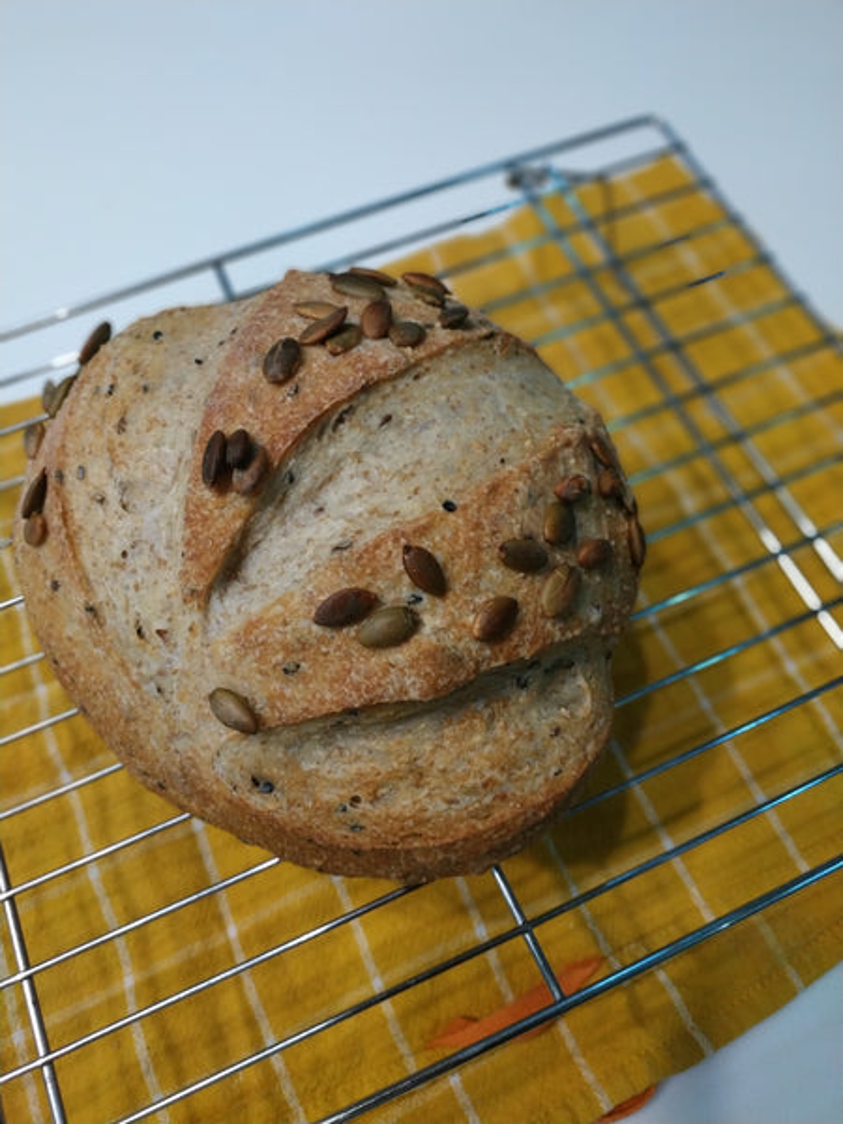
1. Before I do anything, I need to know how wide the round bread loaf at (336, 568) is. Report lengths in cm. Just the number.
14.0
